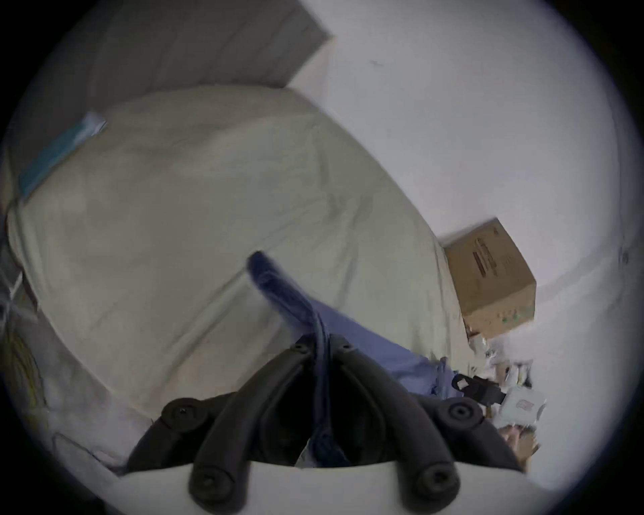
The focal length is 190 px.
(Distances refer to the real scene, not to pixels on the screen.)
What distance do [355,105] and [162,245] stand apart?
3.409ft

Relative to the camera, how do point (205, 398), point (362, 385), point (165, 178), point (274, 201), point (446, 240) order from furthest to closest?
point (446, 240) → point (274, 201) → point (165, 178) → point (205, 398) → point (362, 385)

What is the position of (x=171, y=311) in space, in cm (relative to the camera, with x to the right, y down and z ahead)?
(-13.2, 4.7, 12.9)

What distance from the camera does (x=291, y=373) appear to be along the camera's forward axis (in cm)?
7.0

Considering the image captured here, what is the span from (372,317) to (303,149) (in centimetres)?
41.3

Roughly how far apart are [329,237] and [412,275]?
32.8 cm

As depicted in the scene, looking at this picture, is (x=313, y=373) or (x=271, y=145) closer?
(x=313, y=373)

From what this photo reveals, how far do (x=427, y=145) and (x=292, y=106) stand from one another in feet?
2.376

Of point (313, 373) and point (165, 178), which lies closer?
point (313, 373)

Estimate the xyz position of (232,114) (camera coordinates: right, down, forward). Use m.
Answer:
(-0.196, -0.313, 0.308)

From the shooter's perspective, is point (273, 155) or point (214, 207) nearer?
point (214, 207)

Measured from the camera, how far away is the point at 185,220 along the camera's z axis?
17.1 centimetres

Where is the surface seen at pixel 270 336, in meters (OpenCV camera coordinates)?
(-0.054, 0.082, 0.184)

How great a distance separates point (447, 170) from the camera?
0.880 metres

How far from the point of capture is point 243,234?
217 mm

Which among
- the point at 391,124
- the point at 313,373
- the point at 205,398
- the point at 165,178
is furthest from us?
the point at 391,124

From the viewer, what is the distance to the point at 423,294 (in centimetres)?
52.3

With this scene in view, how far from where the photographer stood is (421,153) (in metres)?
0.857

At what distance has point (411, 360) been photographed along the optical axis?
1.022 feet

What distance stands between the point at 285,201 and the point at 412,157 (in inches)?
37.12

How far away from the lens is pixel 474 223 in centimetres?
105.8

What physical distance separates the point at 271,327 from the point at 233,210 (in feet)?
0.489

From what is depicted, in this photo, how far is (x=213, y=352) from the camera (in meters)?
0.139
